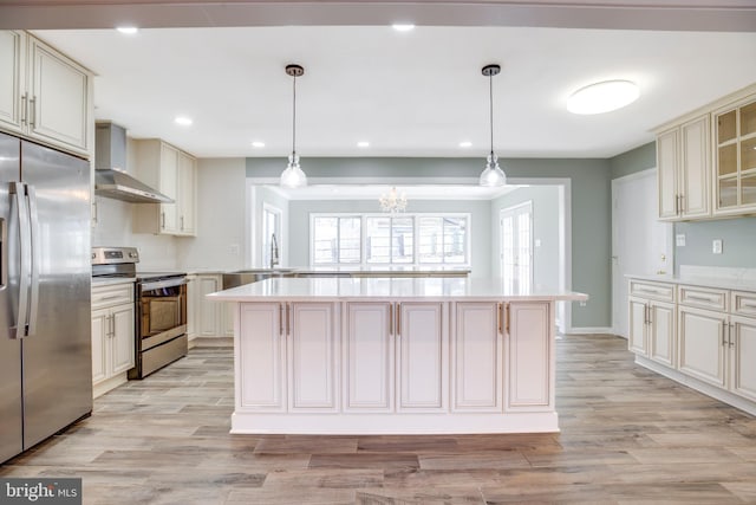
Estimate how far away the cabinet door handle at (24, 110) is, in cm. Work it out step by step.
Endpoints: (24, 92), (24, 124)
True span ≈ 18.0 cm
Apparent span = 124 − 92 = 32 px
Focal length ≈ 390 px
Depth = focal length × true span ÷ apparent span = 390 × 18.0 ÷ 32 = 219.4 cm
